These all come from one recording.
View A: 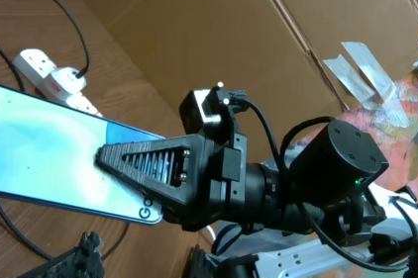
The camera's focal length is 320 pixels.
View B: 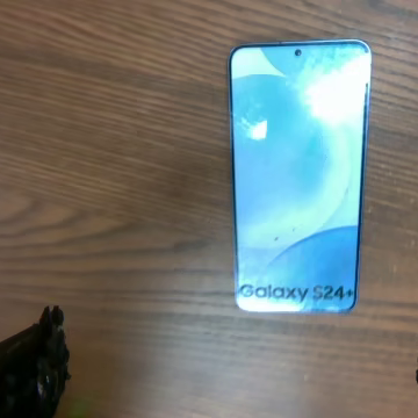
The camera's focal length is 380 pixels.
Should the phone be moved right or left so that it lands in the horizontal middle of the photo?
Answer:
left
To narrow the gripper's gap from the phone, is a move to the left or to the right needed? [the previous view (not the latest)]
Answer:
left
